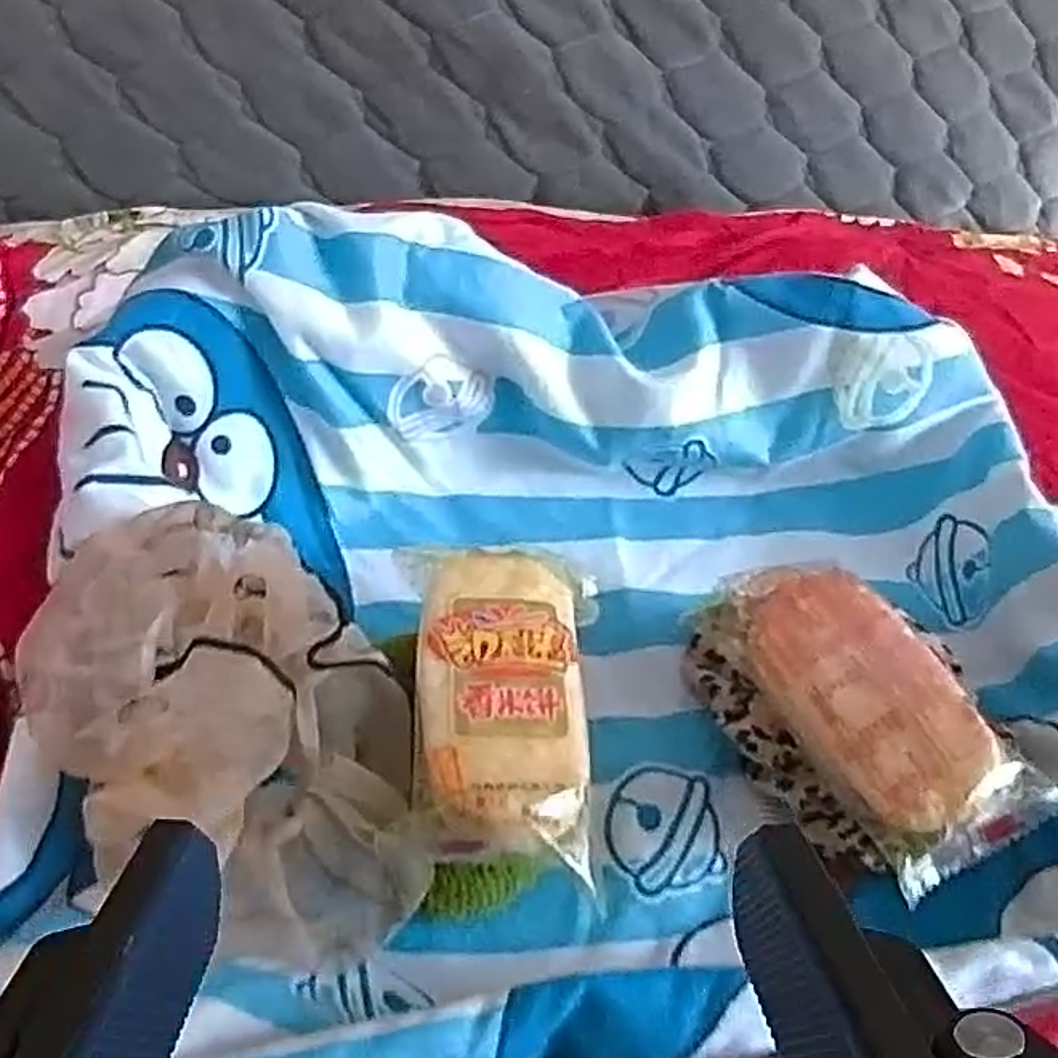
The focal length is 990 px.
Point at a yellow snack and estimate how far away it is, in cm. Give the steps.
Position in the image: (504, 723)
Endpoints: (418, 717), (584, 706)
Apparent size = √((584 − 418)² + (717 − 706)²) = 166 px
Real size ≈ 3.8 cm
Distance = focal length × real size / apparent size = 990 × 3.8 / 166 = 22.7 cm
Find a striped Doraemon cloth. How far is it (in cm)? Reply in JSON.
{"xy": [371, 382], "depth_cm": 29.6}
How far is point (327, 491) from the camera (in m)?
0.316
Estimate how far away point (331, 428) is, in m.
0.304
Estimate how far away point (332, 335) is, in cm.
28.3
